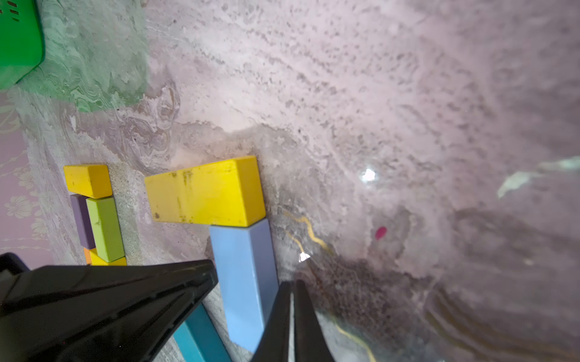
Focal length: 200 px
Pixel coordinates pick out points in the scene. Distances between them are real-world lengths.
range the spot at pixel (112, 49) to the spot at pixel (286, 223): 190 mm.
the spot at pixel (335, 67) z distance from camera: 72 mm.
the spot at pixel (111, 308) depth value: 89 mm.
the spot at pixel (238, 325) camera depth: 103 mm.
